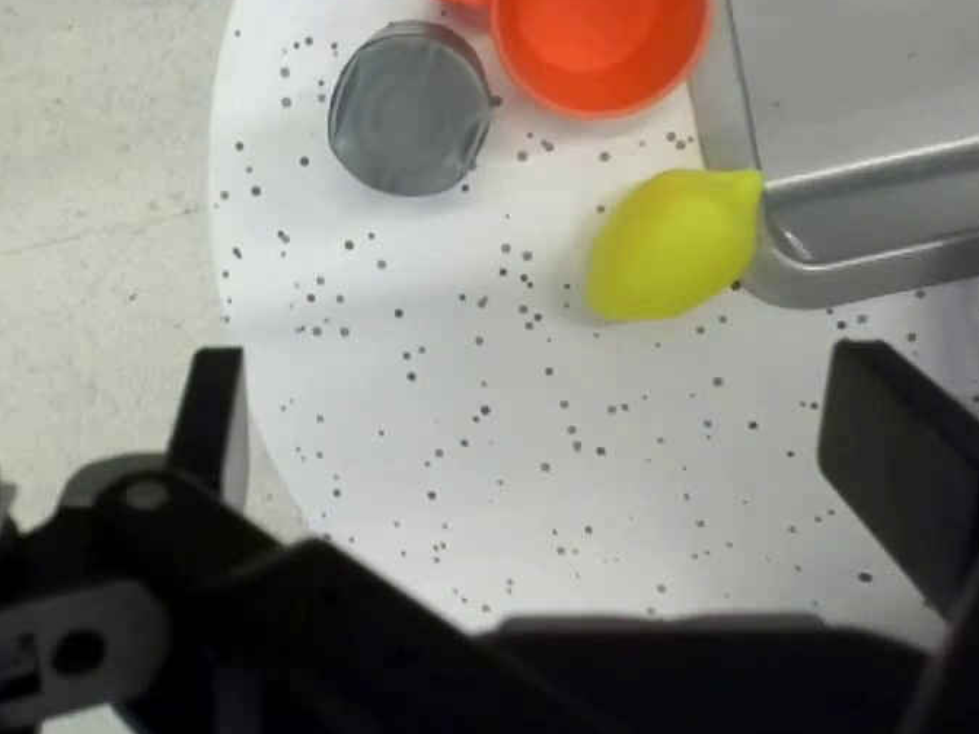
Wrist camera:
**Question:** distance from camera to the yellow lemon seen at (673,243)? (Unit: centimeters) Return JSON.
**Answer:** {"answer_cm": 30.0}

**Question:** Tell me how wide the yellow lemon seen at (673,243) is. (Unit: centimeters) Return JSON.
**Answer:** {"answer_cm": 4.6}

